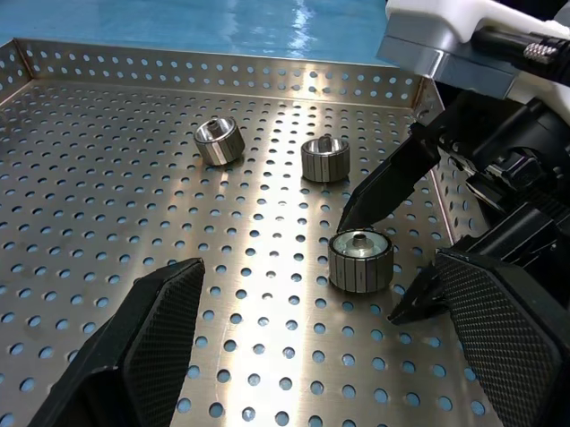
(1) Q: distance between point (x=567, y=180) and point (x=374, y=156) in mm?
Solution: approx. 179 mm
(2) Which is closer to where the photo was taken from, point (x=58, y=356) or point (x=384, y=40)?
Solution: point (x=384, y=40)
(3) Estimate the camera's range to point (x=567, y=180). Use mm.
Solution: approx. 133 mm
(4) Depth of point (x=374, y=156) from the viewer in mm?
Solution: approx. 306 mm
(5) How far does the camera sit from point (x=517, y=147) in mm?
Solution: approx. 139 mm
(6) Point (x=175, y=286) and point (x=333, y=414): which one is nearer to the camera?
Solution: point (x=175, y=286)
(7) Compute the norm of the vector from point (x=58, y=356) to point (x=517, y=147). Use mm.
Solution: approx. 237 mm
(8) What is the true 3D distance from point (x=333, y=414) to point (x=175, y=286) in mm?
Solution: approx. 124 mm
